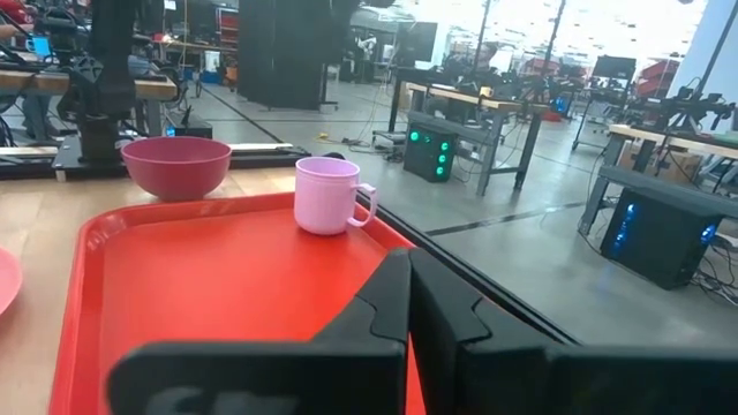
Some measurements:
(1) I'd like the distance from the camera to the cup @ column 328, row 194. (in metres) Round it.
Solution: Roughly 0.5 m
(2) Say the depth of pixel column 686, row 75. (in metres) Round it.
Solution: Roughly 4.2 m
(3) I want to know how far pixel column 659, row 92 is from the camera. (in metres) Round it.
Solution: Roughly 4.7 m
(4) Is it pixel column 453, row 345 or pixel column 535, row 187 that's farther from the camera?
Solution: Pixel column 535, row 187
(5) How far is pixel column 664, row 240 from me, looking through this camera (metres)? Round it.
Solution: Roughly 2.7 m
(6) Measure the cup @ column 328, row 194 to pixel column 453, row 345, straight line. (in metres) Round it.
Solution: Roughly 0.4 m
